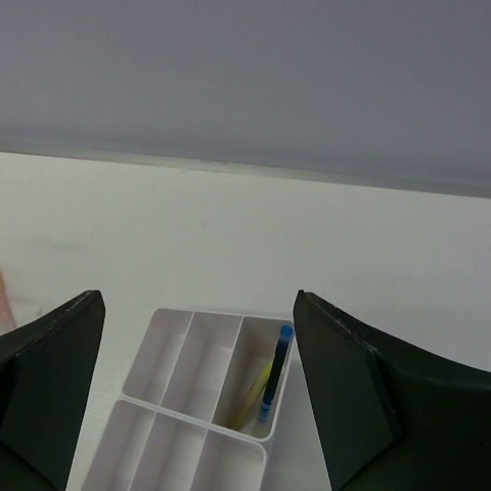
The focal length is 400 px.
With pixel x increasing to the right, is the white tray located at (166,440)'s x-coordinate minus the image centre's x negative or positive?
Negative.

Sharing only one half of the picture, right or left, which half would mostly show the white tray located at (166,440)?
Left.

